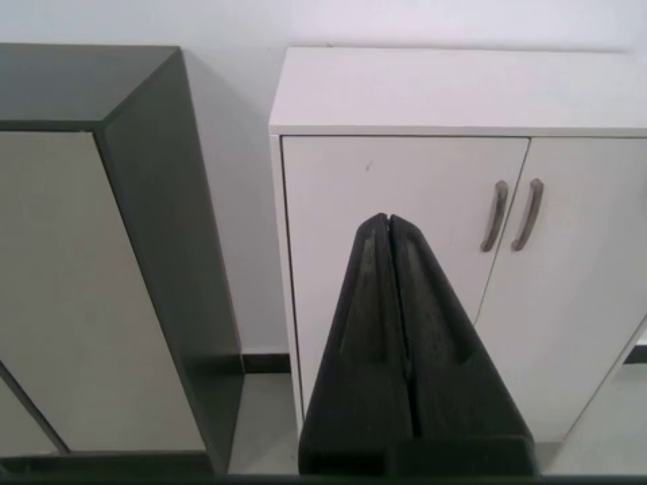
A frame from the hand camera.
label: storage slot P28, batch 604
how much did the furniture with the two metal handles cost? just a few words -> can't tell from the photo
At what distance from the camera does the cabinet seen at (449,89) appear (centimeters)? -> The cabinet seen at (449,89) has a depth from the camera of 49cm.
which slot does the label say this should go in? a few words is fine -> slot P28
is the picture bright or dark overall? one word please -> bright
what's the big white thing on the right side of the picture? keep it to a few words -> a white two-door cabinet
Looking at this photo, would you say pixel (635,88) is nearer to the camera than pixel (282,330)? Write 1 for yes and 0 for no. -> 1
